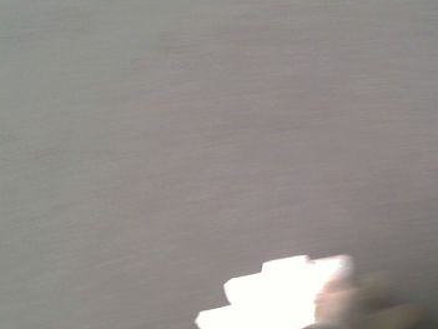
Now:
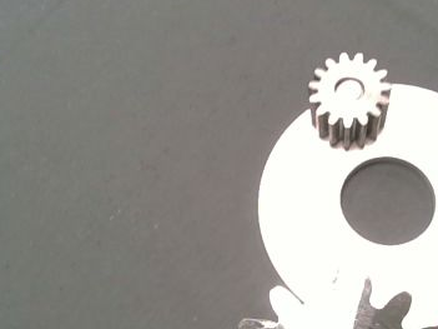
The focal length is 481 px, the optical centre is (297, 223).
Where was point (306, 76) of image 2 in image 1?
out of view
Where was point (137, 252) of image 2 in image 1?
out of view
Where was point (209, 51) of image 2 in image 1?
out of view
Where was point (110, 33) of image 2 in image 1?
out of view
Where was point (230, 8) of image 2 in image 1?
out of view
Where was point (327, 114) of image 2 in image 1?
out of view
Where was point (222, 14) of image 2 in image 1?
out of view
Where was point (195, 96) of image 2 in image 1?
out of view
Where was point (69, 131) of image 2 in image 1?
out of view
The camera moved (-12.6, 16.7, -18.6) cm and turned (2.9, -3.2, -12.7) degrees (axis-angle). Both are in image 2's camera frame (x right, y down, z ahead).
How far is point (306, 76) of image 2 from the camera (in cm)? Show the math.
Same point in image 1: out of view, so can't triangulate
Depth by eye ≈ 28.9 cm
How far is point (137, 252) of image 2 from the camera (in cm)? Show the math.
Same point in image 1: out of view, so can't triangulate
Depth by eye ≈ 26.4 cm
